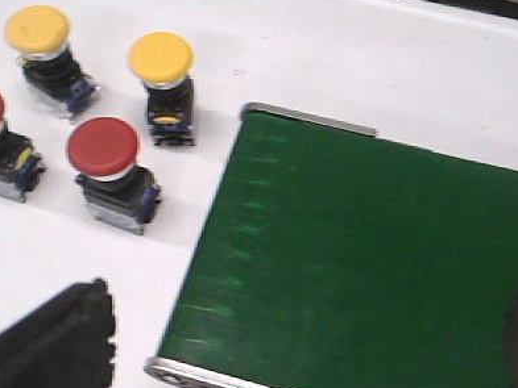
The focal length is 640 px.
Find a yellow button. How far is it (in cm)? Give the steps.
Pixel: (161, 54)
Opposite edges: (129, 57), (193, 57)
Size in pixels = 193 - 129 = 64 px
Real size ≈ 3.7 cm
Depth = focal length * real size / size in pixels = 640 * 3.7 / 64 = 37.0 cm
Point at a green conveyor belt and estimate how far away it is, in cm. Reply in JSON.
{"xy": [360, 263], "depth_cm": 32.8}
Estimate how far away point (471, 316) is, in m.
0.32
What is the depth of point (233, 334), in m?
0.30
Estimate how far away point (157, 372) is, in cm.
30.1
